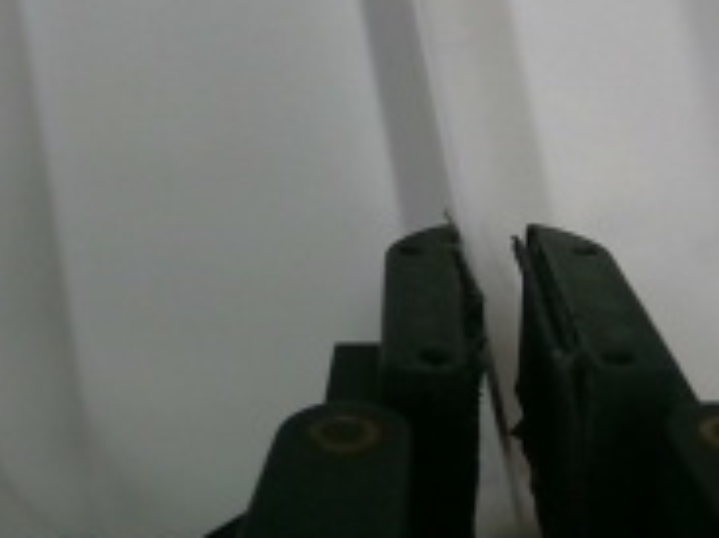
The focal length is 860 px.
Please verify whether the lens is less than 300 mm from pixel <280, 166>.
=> Yes
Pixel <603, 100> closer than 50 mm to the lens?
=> No
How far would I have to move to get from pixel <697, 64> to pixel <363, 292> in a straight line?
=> Approximately 60 mm
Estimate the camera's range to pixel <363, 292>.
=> Approximately 118 mm
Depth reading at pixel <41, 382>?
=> Approximately 115 mm
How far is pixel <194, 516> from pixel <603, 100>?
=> Approximately 81 mm
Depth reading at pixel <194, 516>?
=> Approximately 110 mm
